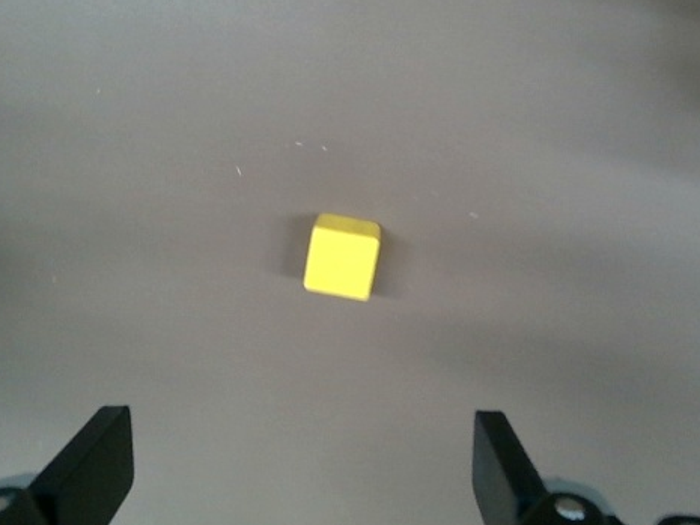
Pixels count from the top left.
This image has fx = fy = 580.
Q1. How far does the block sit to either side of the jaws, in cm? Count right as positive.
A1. 1.2

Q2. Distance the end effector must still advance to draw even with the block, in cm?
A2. 27.4

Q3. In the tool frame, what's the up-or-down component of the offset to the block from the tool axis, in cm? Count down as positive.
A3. -0.5

